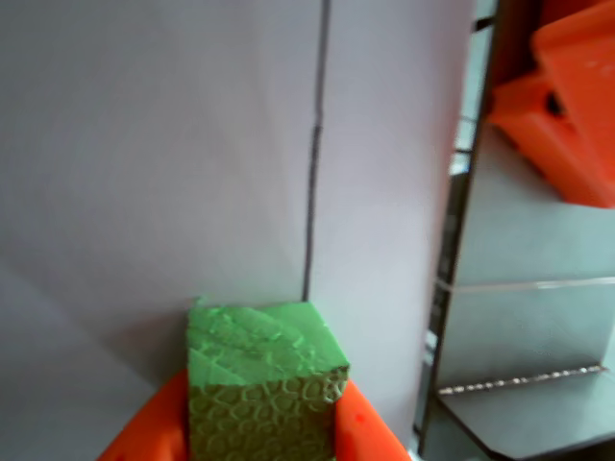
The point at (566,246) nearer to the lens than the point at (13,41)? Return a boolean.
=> False
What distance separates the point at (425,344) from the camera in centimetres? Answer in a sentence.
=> The depth of the point at (425,344) is 11.5 centimetres.
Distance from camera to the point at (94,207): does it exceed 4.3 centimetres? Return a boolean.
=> True
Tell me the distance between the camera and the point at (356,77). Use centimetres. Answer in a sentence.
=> Along the camera's viewing axis, the point at (356,77) is 9.1 centimetres out.
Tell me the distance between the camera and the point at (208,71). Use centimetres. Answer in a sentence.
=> The distance from the camera to the point at (208,71) is 8.2 centimetres.
